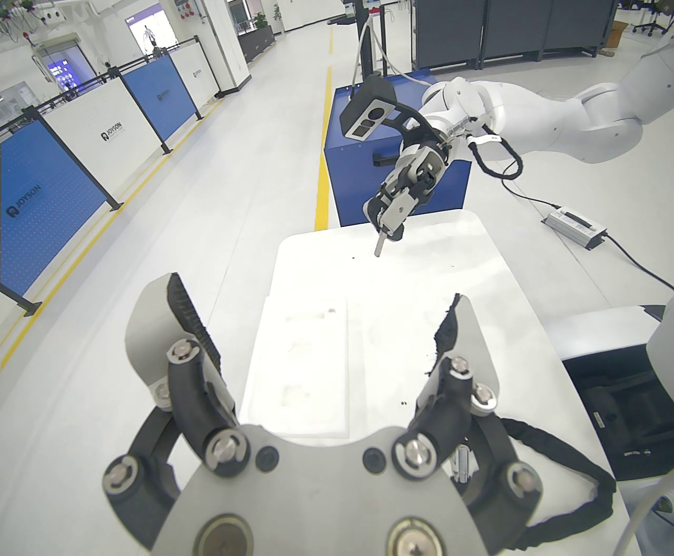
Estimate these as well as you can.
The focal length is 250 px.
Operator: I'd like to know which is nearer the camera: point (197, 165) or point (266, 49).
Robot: point (197, 165)
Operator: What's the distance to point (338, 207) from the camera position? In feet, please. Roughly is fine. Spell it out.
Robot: three feet
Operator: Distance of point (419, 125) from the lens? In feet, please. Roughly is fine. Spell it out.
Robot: one foot
